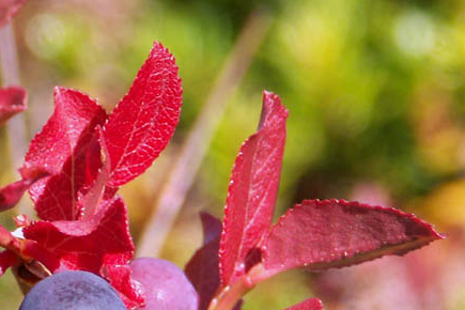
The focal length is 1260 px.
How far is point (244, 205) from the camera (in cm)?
8.1
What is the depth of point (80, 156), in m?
0.081
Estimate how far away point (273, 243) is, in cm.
8.4
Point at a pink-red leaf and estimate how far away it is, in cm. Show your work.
Pixel: (253, 192)
Endpoints: (230, 282), (277, 96)
Size in pixels = sqrt((277 - 230)^2 + (282 - 96)^2) = 192 px
Actual size: about 1.2 cm
Distance from the camera = focal length * actual size / size in pixels = 1260 * 1.2 / 192 = 7.9 cm
